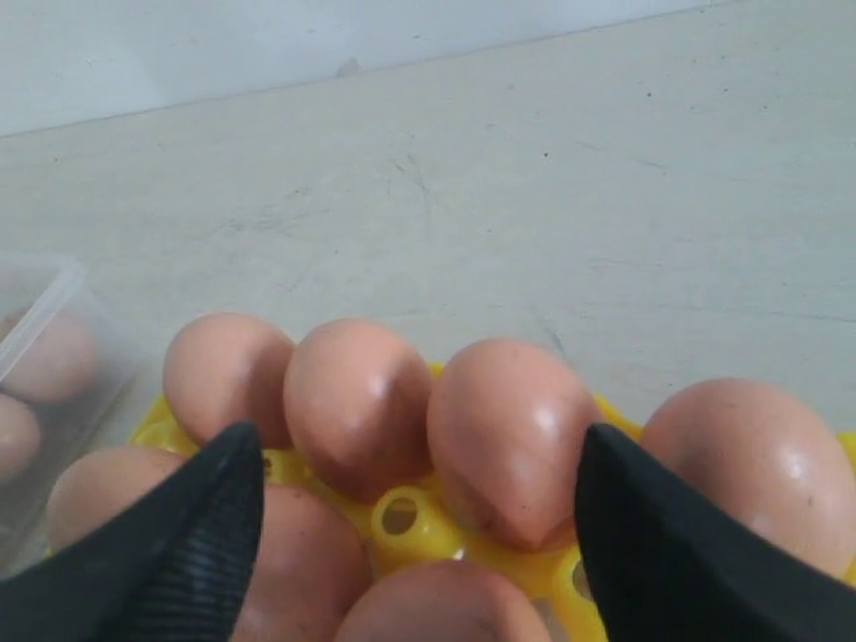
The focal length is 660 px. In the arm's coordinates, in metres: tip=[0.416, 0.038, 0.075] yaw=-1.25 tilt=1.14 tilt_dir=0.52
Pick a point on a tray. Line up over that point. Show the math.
Tray: at (401, 514)
Where the gripper would land: (493, 555)
Gap right in the picture ≈ -0.022 m
Gap up in the picture ≈ 0.013 m
Picture right, in the arm's axes = (cos(yaw), sin(yaw)) = (cos(-1.25), sin(-1.25)) = (0.315, -0.949)
Picture up, in the arm's axes = (-sin(yaw), cos(yaw)) = (0.949, 0.315)
Move = gap right · picture right + gap up · picture up = -0.022 · (0.315, -0.949) + 0.013 · (0.949, 0.315) = (0.005, 0.025) m
Target = tip + move = (0.416, 0.038) + (0.005, 0.025) = (0.421, 0.063) m
Distance to move = √(0.005² + 0.025²) = 0.025 m
Lined up to begin with (within 0.02 m)? 0.025 ≥ 0.02, so no
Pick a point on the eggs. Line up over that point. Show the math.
Eggs: at (508, 442)
Where the gripper would land: (493, 555)
Gap right in the picture ≈ 0.011 m
Gap up in the picture ≈ 0.015 m
Picture right, in the arm's axes = (cos(yaw), sin(yaw)) = (cos(-1.25), sin(-1.25)) = (0.315, -0.949)
Picture up, in the arm's axes = (-sin(yaw), cos(yaw)) = (0.949, 0.315)
Move = gap right · picture right + gap up · picture up = 0.011 · (0.315, -0.949) + 0.015 · (0.949, 0.315) = (0.018, -0.006) m
Target = tip + move = (0.416, 0.038) + (0.018, -0.006) = (0.434, 0.032) m
Distance to move = √(0.018² + (-0.006)²) = 0.019 m
Lined up to begin with (within 0.02 m)? 0.019 < 0.02, so yes
